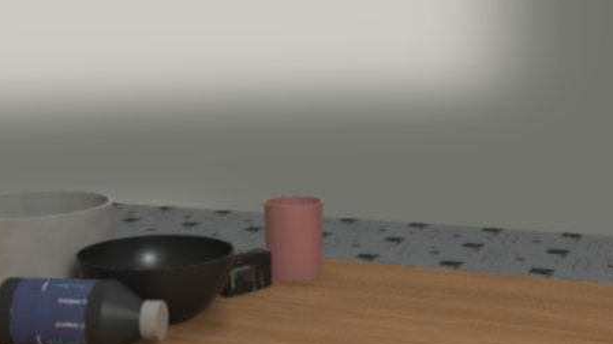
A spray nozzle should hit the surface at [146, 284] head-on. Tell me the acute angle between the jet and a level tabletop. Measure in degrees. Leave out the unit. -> 13
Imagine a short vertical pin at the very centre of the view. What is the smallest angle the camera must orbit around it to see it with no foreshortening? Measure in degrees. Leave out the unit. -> 8
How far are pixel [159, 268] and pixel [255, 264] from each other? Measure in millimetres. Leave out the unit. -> 94
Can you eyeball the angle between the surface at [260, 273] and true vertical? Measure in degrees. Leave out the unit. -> 0
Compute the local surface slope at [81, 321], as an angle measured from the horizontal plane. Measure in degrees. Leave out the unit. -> 79
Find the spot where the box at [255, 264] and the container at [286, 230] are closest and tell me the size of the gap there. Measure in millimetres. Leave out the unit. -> 24
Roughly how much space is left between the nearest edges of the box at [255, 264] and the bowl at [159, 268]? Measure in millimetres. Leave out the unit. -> 13
